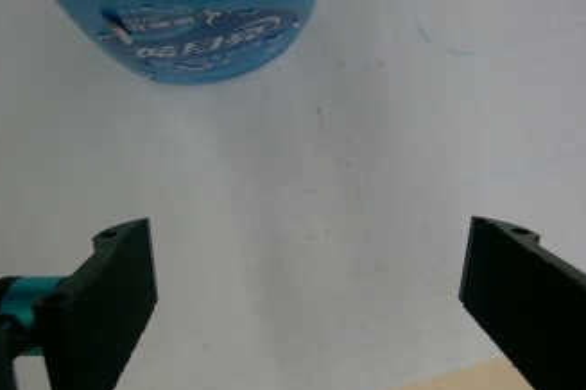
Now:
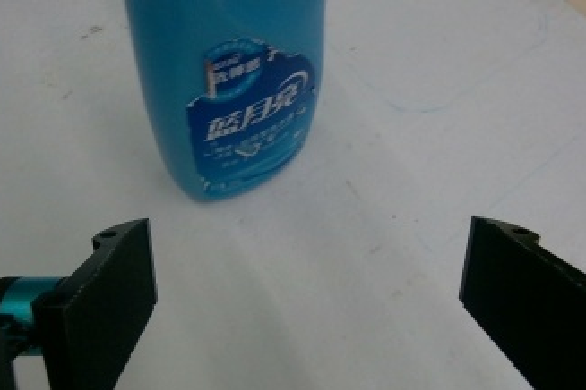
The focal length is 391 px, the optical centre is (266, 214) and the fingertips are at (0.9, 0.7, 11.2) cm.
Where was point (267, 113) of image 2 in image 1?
[219, 46]
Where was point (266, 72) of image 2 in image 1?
[209, 23]
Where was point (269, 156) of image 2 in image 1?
[229, 67]
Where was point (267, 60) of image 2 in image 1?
[206, 18]
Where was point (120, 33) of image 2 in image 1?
out of view
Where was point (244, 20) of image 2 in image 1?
out of view
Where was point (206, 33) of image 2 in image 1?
out of view
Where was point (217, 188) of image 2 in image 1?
[164, 79]
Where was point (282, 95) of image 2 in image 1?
[239, 35]
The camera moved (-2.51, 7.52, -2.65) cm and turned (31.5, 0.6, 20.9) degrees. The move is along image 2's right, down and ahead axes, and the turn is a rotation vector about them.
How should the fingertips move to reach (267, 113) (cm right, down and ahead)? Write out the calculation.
Match in image 1: (219, 46)
Lens distortion: small
Without the rotation = (219, 46) rotated by (-31.5, -0.6, -20.9) degrees = (202, 293)
Parallax in y = 293 - 113 = 180 px
Pixels from centre = 293 - 214 = 79 px
Depth = (focal length * move down - pixels from centre * move ahead) / parallax = (391 * 7.52 - 79 * (-2.65)) / 180 = (2940.32 - (-209.35)) / 180 = 3149.67 / 180 = 17.5 cm
Right of the camera = (x - centre x) * depth / focal length = (267 - 266) * 17.5 / 391 = 0.0 cm
Down from the camera = (y - centre y) * depth / focal length = (113 - 214) * 17.5 / 391 = -4.5 cm
From the fingertips = (right, down, depth) - fingertips = (0.0, -4.5, 17.5) - (0.9, 0.7, 11.2) = (-0.9, -5.2, 6.3) cm
Between the fingers? no
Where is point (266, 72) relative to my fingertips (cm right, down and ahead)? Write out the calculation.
Match in image 1: (209, 23)
Lens distortion: small
Without the rotation = (209, 23) rotated by (-31.5, -0.6, -20.9) degrees = (188, 277)
Parallax in y = 277 - 72 = 205 px
Pixels from centre = 277 - 214 = 63 px
Depth = (focal length * move down - pixels from centre * move ahead) / parallax = (391 * 7.52 - 63 * (-2.65)) / 205 = (2940.32 - (-166.95)) / 205 = 3107.27 / 205 = 15.2 cm
Right of the camera = (x - centre x) * depth / focal length = (266 - 266) * 15.2 / 391 = 0.0 cm
Down from the camera = (y - centre y) * depth / focal length = (72 - 214) * 15.2 / 391 = -5.5 cm
From the fingertips = (right, down, depth) - fingertips = (0.0, -5.5, 15.2) - (0.9, 0.7, 11.2) = (-0.9, -6.2, 4.0) cm
Between the fingers? no
